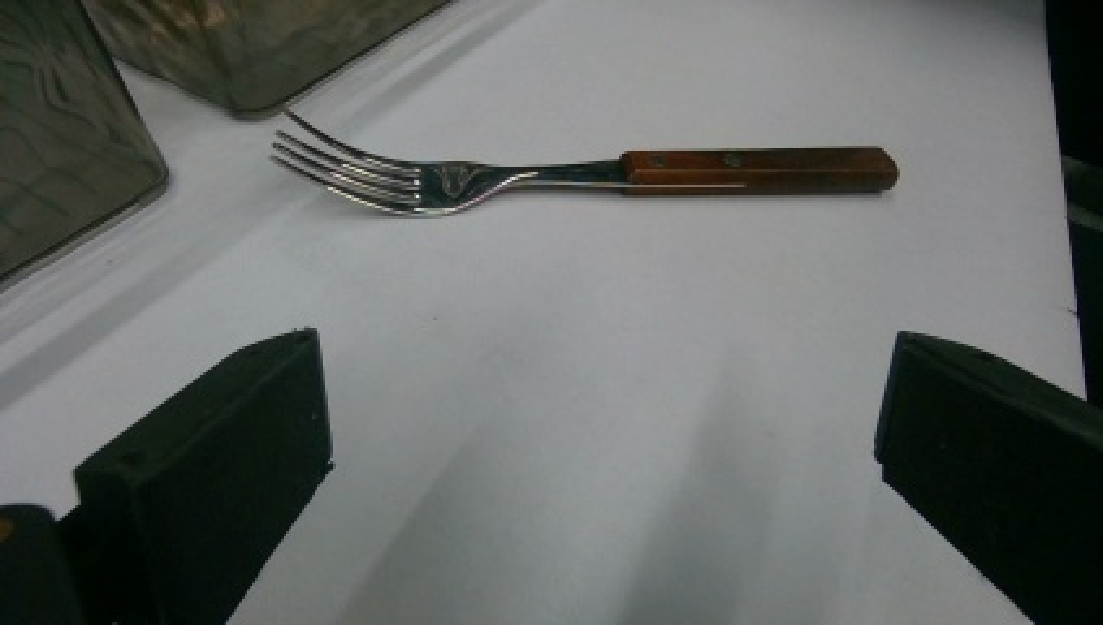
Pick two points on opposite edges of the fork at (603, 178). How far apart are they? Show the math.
True size ≈ 19.0 cm
Edges: (274, 159), (835, 192)
Size in pixels = √((835 − 274)² + (192 − 159)²) = 562 px
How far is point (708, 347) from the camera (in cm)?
15.5
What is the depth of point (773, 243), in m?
0.182
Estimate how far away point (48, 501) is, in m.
0.112
